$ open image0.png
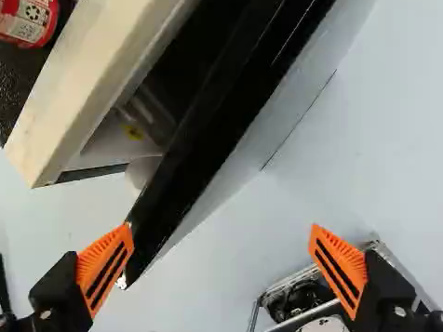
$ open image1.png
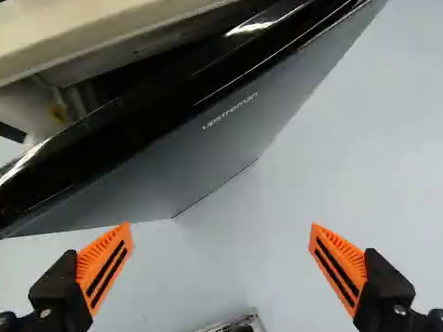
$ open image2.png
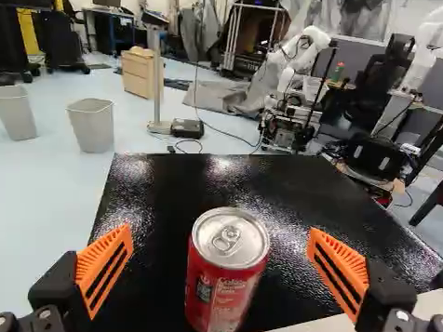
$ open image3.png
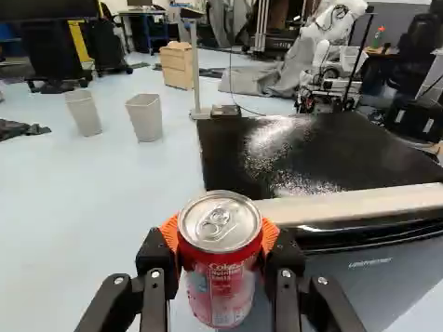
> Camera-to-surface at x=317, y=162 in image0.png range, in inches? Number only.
34.5
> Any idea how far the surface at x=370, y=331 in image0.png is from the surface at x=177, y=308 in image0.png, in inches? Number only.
50.6
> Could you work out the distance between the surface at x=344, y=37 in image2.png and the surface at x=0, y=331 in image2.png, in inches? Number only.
148.2
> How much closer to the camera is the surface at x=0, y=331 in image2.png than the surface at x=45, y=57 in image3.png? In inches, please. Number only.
132.2
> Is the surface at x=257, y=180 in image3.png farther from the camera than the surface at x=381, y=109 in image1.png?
no
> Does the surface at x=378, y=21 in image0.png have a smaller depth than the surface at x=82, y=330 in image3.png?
no
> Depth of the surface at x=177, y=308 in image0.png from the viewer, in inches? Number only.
45.1
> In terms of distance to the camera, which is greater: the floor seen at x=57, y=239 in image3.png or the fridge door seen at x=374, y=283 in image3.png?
floor
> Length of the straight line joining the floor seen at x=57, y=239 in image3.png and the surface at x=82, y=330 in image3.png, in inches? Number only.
58.6
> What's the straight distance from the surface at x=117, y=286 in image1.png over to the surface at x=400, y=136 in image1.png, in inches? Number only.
56.4
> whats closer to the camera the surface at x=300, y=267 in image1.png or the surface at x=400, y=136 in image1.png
surface at x=300, y=267 in image1.png
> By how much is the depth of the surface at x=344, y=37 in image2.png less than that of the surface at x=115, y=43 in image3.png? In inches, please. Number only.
52.4
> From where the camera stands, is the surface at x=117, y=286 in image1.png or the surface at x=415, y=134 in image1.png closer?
surface at x=117, y=286 in image1.png
